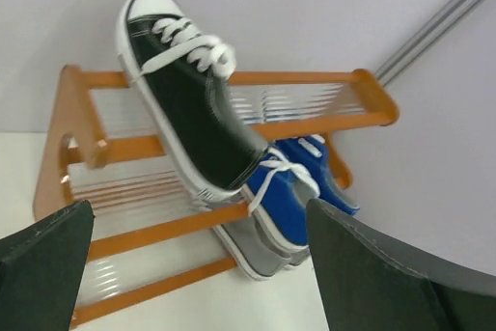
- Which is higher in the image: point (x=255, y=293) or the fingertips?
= the fingertips
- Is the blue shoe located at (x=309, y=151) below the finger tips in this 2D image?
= no
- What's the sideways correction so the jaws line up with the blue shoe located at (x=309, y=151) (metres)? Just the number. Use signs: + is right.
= 0.166
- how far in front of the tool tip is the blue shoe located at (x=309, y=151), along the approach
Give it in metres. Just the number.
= 0.292
